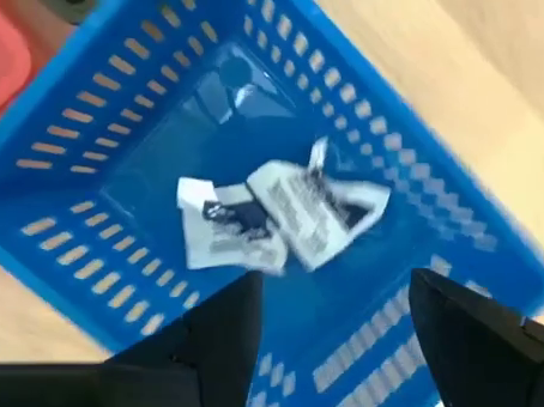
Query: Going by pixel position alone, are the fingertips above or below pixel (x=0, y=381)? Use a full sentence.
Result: In the image, the fingertips are above pixel (x=0, y=381).
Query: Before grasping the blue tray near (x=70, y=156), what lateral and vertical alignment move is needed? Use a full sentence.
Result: The lateral and vertical move bringing the gripper in line with the blue tray near (x=70, y=156) is 8.9 centimetres left and 2.9 centimetres up.
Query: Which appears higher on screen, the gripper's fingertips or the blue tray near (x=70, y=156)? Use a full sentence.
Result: The blue tray near (x=70, y=156) is higher in the picture.
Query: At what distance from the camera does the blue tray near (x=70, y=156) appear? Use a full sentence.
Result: The depth at the blue tray near (x=70, y=156) is 13.2 centimetres.
